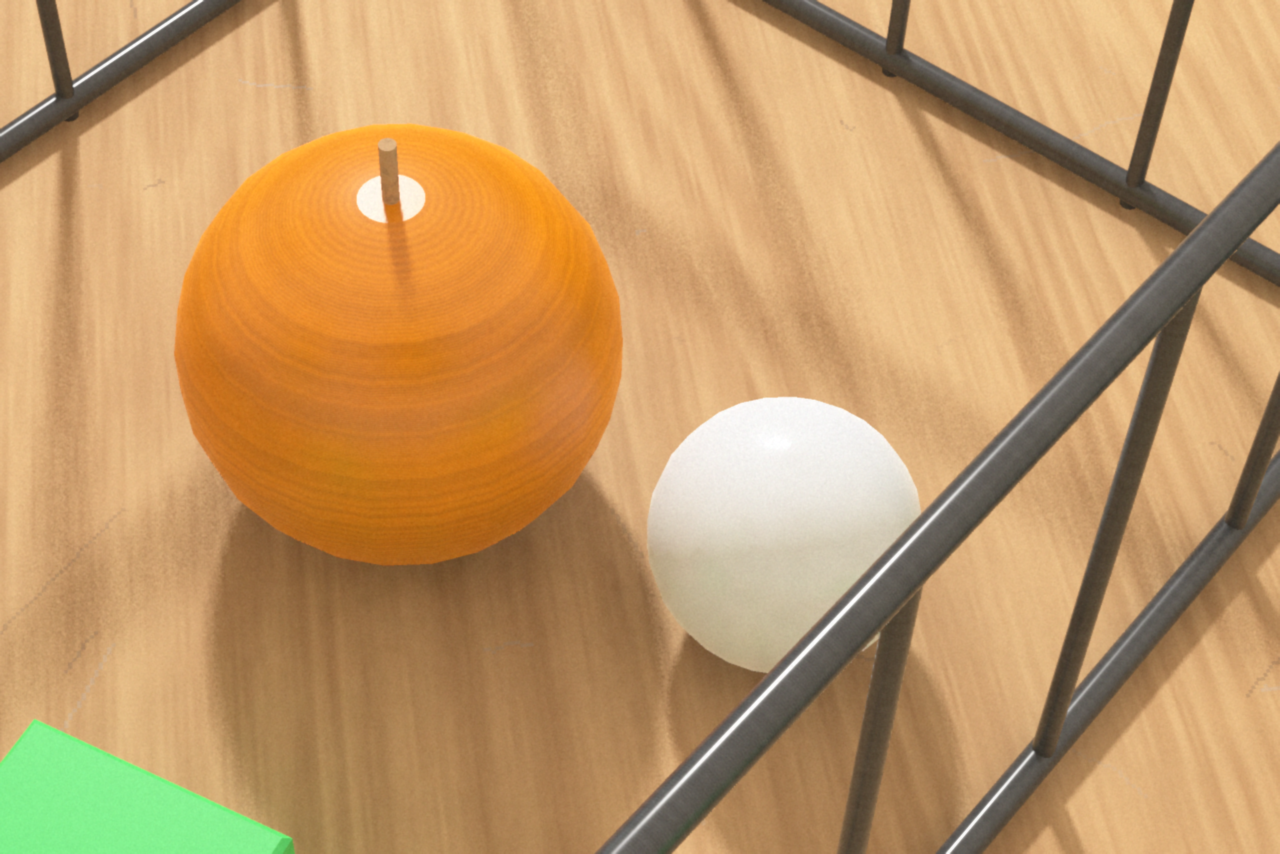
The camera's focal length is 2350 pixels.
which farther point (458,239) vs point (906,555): Point (458,239).
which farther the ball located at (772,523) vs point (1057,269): Point (1057,269).
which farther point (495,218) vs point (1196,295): Point (495,218).
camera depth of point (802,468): 32.1 cm.
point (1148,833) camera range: 33.2 cm.
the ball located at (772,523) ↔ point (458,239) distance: 5.8 cm.
